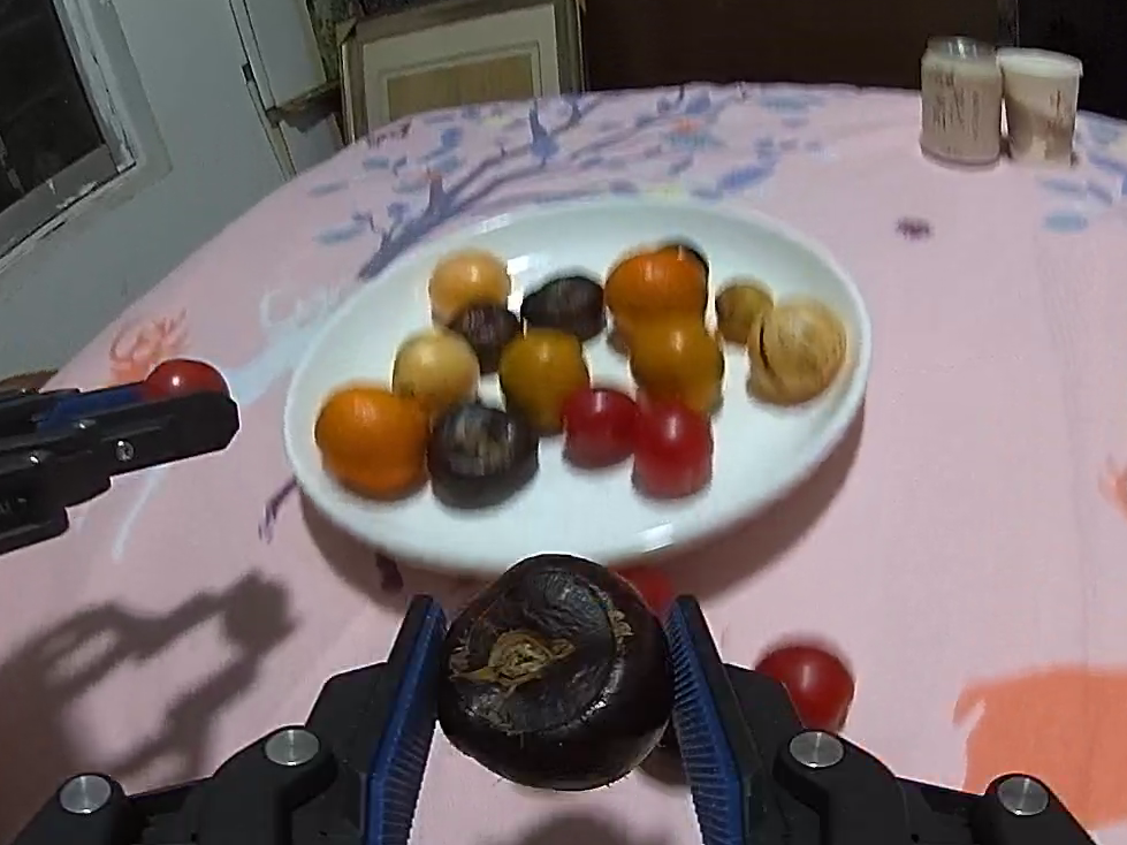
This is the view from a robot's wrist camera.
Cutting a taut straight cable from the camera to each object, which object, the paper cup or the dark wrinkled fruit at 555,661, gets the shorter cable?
the dark wrinkled fruit
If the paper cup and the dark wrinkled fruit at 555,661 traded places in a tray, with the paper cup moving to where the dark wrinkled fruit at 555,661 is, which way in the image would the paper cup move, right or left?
left
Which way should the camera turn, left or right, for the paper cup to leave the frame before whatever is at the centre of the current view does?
left
